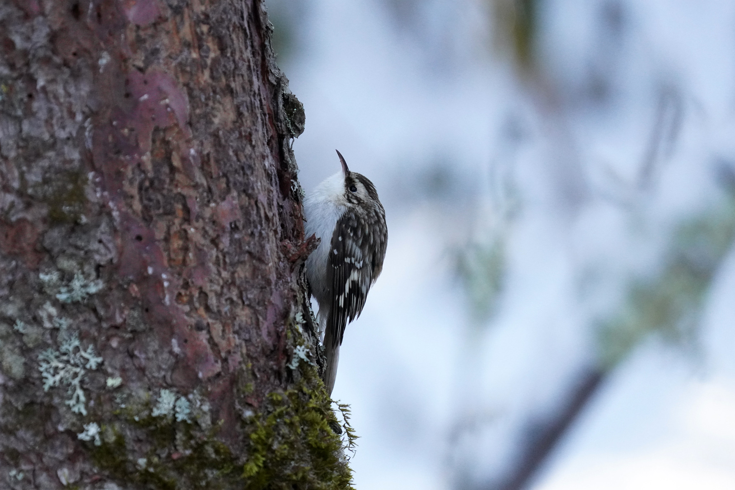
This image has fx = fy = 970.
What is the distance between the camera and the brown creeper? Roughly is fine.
19 inches
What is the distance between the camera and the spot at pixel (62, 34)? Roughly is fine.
11 inches
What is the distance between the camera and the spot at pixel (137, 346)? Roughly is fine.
11 inches
